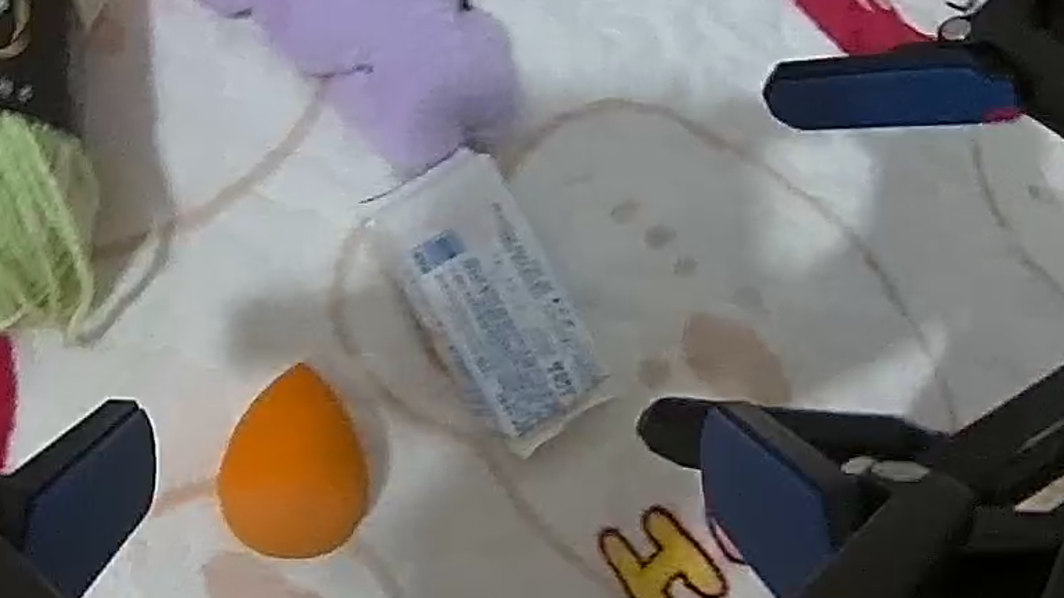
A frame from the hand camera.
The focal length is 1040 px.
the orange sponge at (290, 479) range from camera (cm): 26
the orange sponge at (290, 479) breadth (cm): 4
